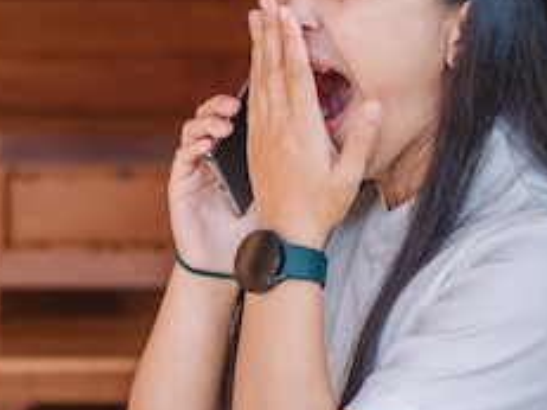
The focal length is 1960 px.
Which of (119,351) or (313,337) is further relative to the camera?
(119,351)

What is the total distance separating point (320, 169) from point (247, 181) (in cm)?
21

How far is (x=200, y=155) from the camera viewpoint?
1.58 m

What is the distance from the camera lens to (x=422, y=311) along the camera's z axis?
1.41 m

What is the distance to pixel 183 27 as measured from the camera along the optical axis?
165 inches

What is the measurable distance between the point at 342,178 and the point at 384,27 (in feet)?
0.43

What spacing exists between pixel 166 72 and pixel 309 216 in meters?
2.84

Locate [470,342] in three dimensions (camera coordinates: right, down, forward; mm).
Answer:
(133, 93, 1348)

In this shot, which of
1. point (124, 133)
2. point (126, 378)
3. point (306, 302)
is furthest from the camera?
point (124, 133)

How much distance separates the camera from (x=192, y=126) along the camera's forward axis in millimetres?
1576

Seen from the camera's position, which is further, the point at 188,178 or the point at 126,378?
the point at 126,378

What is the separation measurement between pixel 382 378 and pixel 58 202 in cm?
240

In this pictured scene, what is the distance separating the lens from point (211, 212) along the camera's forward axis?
5.22 ft

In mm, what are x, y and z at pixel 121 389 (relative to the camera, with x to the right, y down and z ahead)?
(-264, 322, 3411)

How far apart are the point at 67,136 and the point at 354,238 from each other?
214 cm

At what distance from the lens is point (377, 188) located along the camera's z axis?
161cm

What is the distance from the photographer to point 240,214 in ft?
5.23

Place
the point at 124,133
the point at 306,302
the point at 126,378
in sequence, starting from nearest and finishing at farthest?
the point at 306,302 → the point at 126,378 → the point at 124,133

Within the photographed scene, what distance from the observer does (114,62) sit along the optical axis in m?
4.18

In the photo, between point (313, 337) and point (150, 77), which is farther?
point (150, 77)

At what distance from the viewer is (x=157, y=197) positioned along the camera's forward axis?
368 cm

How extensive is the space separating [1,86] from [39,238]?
59 centimetres

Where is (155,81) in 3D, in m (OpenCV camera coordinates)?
(-0.25, -0.26, 4.19)
